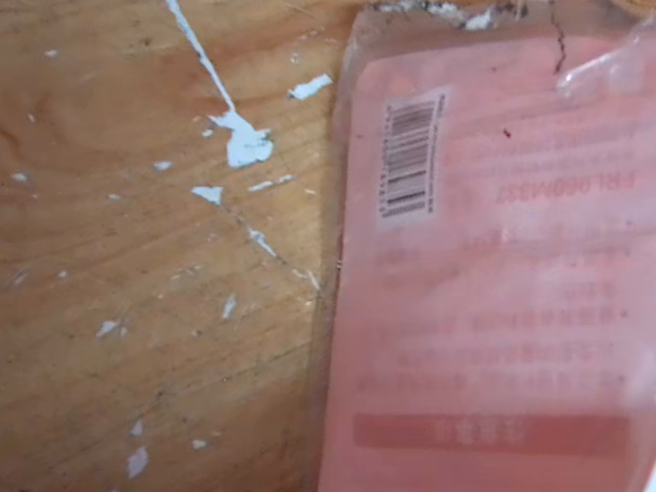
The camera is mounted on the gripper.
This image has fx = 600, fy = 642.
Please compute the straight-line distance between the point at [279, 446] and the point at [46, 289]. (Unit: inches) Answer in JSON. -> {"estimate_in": 2.1}
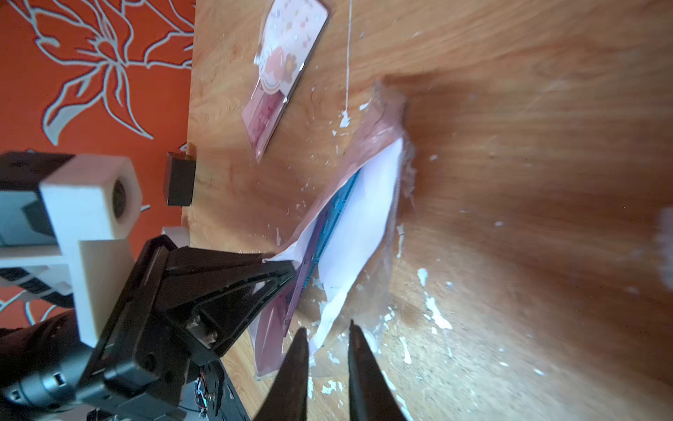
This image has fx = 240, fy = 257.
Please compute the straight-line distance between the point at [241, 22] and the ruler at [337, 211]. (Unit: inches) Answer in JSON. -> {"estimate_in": 14.1}
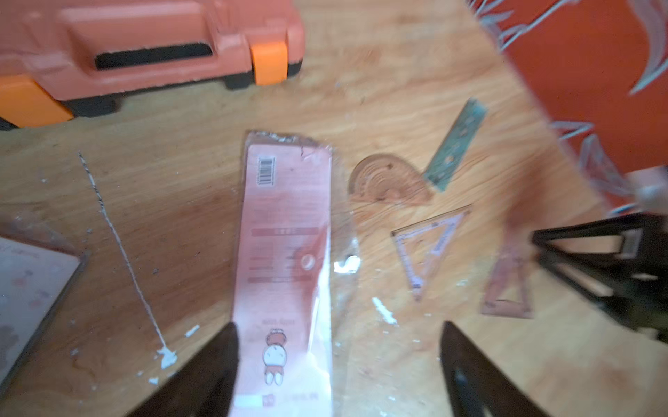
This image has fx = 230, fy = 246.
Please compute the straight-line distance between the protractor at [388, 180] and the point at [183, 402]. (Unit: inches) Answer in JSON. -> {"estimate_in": 8.5}
